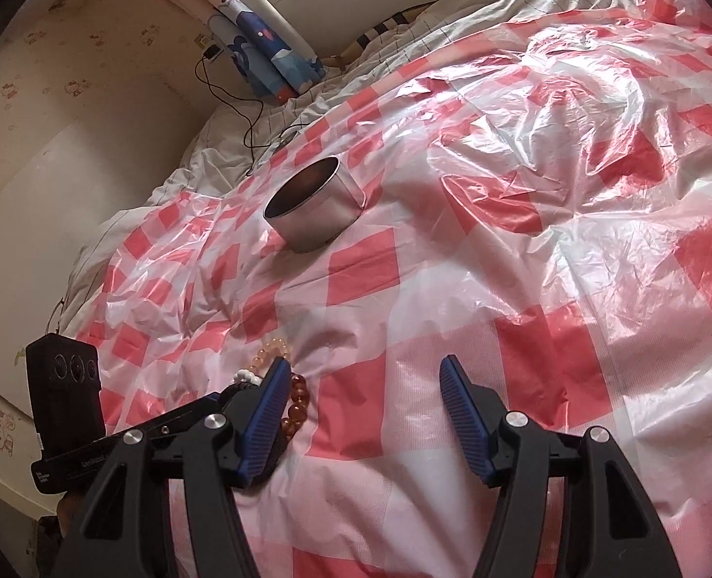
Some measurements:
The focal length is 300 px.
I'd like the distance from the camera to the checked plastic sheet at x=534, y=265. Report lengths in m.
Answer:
0.129 m
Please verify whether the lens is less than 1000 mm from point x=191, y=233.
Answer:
yes
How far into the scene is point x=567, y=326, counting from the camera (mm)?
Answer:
102 mm
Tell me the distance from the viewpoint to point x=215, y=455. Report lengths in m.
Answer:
0.062 m
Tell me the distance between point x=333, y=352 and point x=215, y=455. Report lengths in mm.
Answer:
127 mm
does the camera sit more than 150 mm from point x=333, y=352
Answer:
yes
